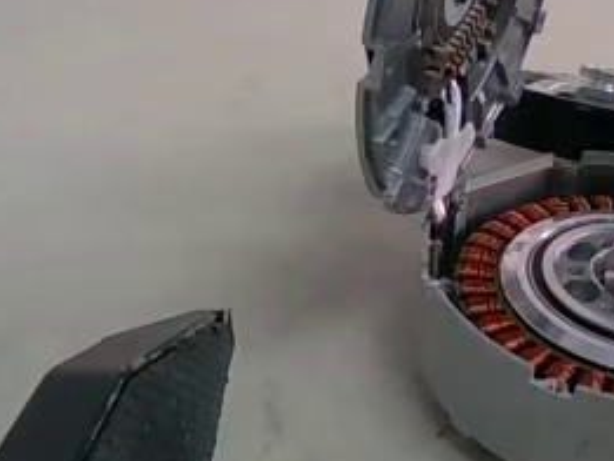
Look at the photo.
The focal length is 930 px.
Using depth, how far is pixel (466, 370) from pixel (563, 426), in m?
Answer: 0.02 metres
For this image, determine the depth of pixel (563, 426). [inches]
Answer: Roughly 6 inches from the viewpoint.
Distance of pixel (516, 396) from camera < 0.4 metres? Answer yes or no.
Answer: Yes
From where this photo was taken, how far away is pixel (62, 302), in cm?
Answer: 20 centimetres or so.
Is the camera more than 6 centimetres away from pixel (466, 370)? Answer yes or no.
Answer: Yes
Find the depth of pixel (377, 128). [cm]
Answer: Roughly 14 centimetres from the viewpoint.
